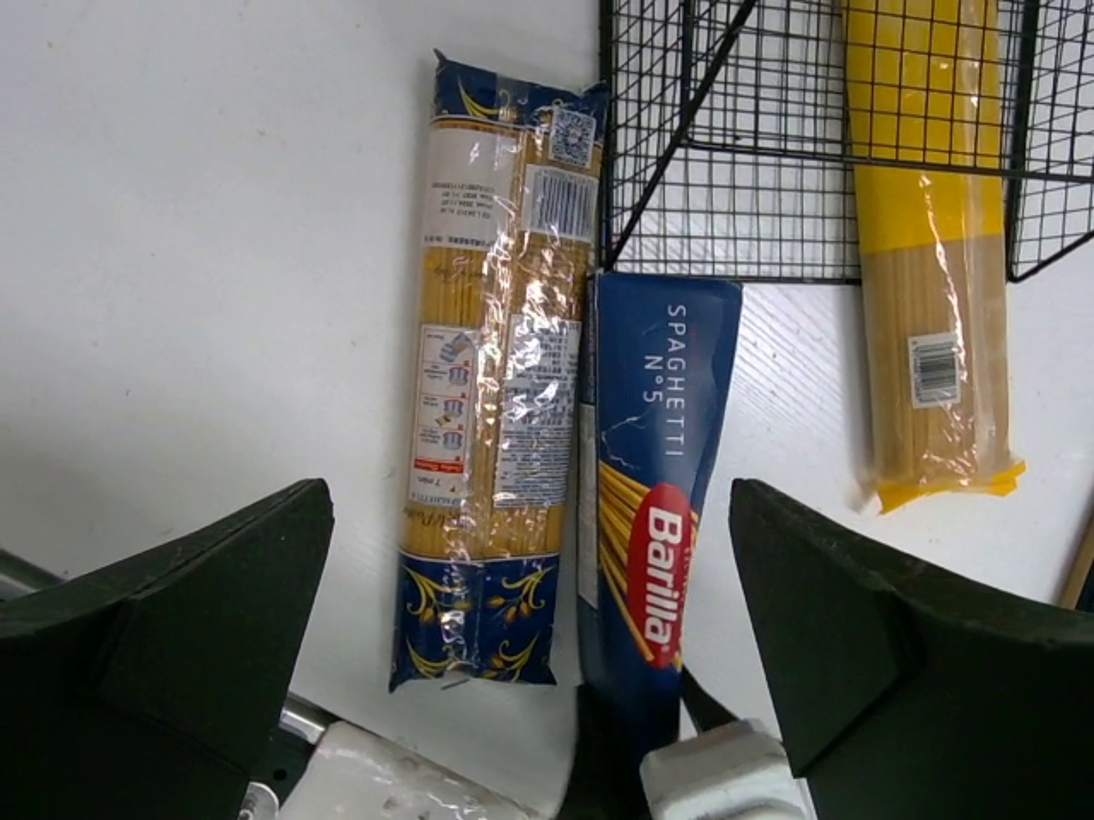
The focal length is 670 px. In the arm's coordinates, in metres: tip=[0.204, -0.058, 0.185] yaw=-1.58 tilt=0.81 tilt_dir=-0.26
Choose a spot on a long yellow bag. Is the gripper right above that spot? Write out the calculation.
Long yellow bag: at (515, 146)
Going straight down, the gripper lands at: (450, 421)
Gap right in the image ≈ 0.030 m
Gap up in the image ≈ 0.118 m
Image right, in the arm's axes = (cos(yaw), sin(yaw)) = (cos(-1.58), sin(-1.58)) = (-0.009, -1.000)
Image up, in the arm's axes = (-sin(yaw), cos(yaw)) = (1.000, -0.009)
Move = gap right · image right + gap up · image up = 0.030 · (-0.009, -1.000) + 0.118 · (1.000, -0.009) = (0.118, -0.031) m
Target = tip + move = (0.204, -0.058) + (0.118, -0.031) = (0.322, -0.089) m
Length of the move = √(0.118² + (-0.031)²) = 0.122 m
Lined up (within 0.02 m)? 0.122 ≥ 0.02, so no
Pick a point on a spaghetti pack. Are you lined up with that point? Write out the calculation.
Spaghetti pack: at (662, 345)
Going straight down, the gripper lands at: (450, 421)
Gap right in the image ≈ 0.095 m
Gap up in the image ≈ 0.033 m
Image right, in the arm's axes = (cos(yaw), sin(yaw)) = (cos(-1.58), sin(-1.58)) = (-0.009, -1.000)
Image up, in the arm's axes = (-sin(yaw), cos(yaw)) = (1.000, -0.009)
Move = gap right · image right + gap up · image up = 0.095 · (-0.009, -1.000) + 0.033 · (1.000, -0.009) = (0.032, -0.095) m
Target = tip + move = (0.204, -0.058) + (0.032, -0.095) = (0.236, -0.153) m
Length of the move = √(0.032² + (-0.095)²) = 0.100 m
Lined up (within 0.02 m)? 0.100 ≥ 0.02, so no
